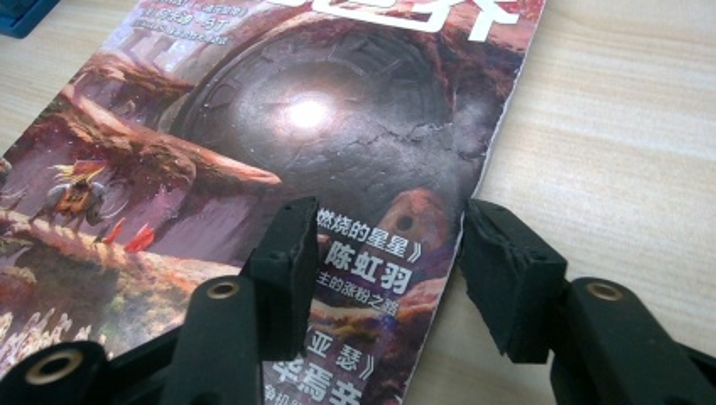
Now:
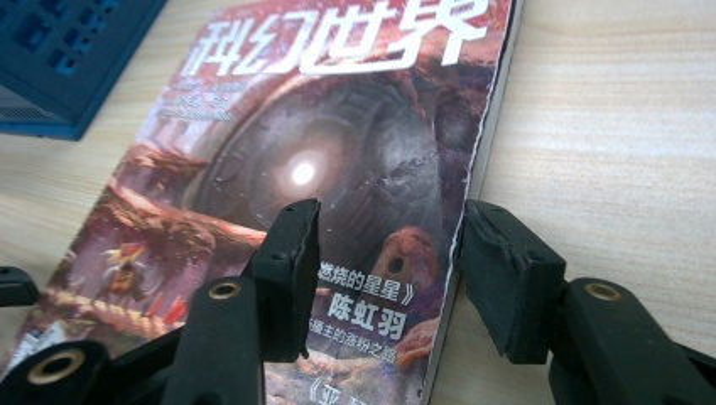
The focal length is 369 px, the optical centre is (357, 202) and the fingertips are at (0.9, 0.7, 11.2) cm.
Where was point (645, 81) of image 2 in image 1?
[653, 81]
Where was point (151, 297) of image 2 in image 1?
[110, 222]
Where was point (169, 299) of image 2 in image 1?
[134, 226]
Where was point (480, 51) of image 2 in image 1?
[510, 36]
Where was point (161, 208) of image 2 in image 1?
[130, 127]
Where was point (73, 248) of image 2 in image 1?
[8, 157]
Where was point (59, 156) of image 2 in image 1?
out of view
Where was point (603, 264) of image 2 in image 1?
[598, 241]
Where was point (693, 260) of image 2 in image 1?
[677, 247]
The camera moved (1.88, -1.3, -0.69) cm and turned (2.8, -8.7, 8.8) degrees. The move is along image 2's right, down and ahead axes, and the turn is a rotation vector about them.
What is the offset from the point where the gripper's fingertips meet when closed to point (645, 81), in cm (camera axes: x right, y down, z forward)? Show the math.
Same point in image 1: (653, 81)
Lens distortion: small
Without the rotation = (653, 81) rotated by (-2.8, 8.7, -8.8) degrees = (726, 31)
Parallax in x = 726 − 645 = 81 px
Pixels from centre = 726 − 357 = 369 px
Depth = (focal length × move right − pixels from centre × move ahead) / parallax = (369 × 1.88 − 369 × (-0.69)) / 81 = (693.72 − (-254.61)) / 81 = 948.33 / 81 = 11.7 cm
Right of the camera ≈ 9.3 cm
Down from the camera ≈ -3.9 cm
From the fingertips = (right, down, depth) − fingertips = (9.3, -3.9, 11.7) − (0.9, 0.7, 11.2) = (8.4, -4.6, 0.5) cm
Between the fingers? no
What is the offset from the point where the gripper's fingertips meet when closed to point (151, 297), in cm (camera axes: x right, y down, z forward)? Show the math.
Same point in image 1: (110, 222)
Lens distortion: small
Without the rotation = (110, 222) rotated by (-2.8, 8.7, -8.8) degrees = (189, 268)
Parallax in x = 189 − 151 = 38 px
Pixels from centre = 189 − 357 = -168 px
Depth = (focal length × move right − pixels from centre × move ahead) / parallax = (369 × 1.88 − (-168) × (-0.69)) / 38 = (693.72 − 115.92) / 38 = 577.8 / 38 = 15.2 cm
Right of the camera = (x − centre x) × depth / focal length = (151 − 357) × 15.2 / 369 = -8.5 cm
Down from the camera = (y − centre y) × depth / focal length = (297 − 202) × 15.2 / 369 = 3.9 cm
From the fingertips = (right, down, depth) − fingertips = (-8.5, 3.9, 15.2) − (0.9, 0.7, 11.2) = (-9.4, 3.2, 4.0) cm
Between the fingers? no
